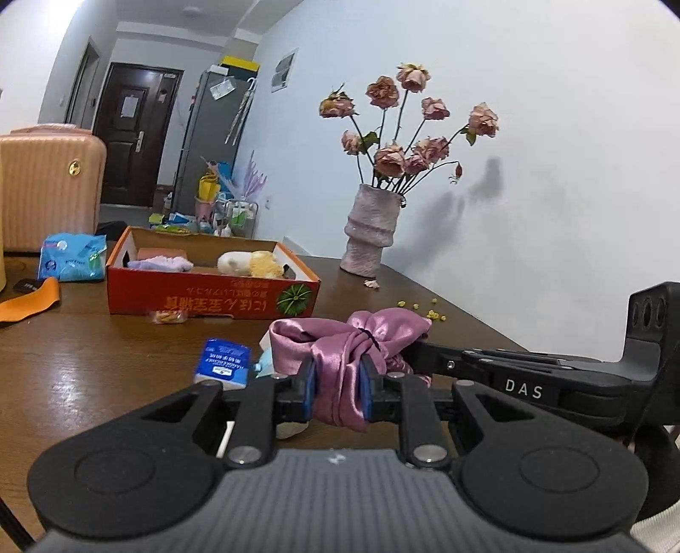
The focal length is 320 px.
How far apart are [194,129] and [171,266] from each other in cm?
277.3

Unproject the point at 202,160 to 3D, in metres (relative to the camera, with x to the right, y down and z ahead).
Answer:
(-1.330, -1.205, 2.731)

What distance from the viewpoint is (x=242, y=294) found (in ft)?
1.464

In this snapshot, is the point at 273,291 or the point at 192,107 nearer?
the point at 273,291

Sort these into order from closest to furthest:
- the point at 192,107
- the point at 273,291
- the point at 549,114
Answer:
1. the point at 273,291
2. the point at 549,114
3. the point at 192,107

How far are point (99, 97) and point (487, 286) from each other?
5086 mm

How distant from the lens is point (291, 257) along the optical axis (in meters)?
0.611

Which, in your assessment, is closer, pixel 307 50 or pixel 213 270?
pixel 213 270

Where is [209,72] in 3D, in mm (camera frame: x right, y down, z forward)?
(-1244, -2029, 2379)

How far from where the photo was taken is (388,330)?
18.3 cm

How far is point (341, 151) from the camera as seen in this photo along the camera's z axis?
137.4 cm

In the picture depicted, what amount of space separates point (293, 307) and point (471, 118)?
0.580 m

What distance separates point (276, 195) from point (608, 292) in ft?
6.031

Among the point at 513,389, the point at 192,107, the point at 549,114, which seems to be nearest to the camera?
the point at 513,389

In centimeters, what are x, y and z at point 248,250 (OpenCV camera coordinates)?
(-19.1, -7.1, 65.3)

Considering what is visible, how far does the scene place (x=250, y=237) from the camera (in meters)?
2.246

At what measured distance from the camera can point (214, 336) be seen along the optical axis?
40.0cm

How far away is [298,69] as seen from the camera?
1832mm

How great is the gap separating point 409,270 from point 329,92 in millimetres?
1119

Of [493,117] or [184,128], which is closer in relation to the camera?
[493,117]

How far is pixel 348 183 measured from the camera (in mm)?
1318

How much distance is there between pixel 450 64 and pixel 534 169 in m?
0.497

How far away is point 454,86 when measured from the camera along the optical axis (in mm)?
830
